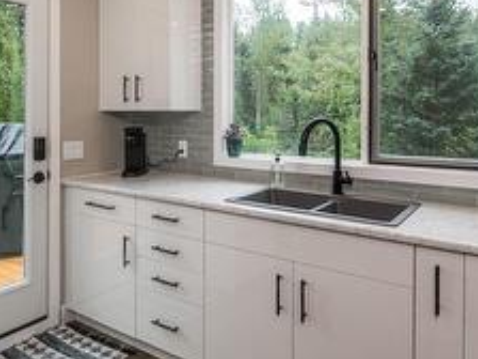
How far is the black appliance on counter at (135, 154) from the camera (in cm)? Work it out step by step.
Opposite edges: (135, 125), (135, 176)
Real span ~ 36.2 cm
Span in the image = 176 - 125 = 51 px
Focal length ~ 440 px
Distance from the camera = focal length * real span / span in the image = 440 * 36.2 / 51 = 312.3 cm
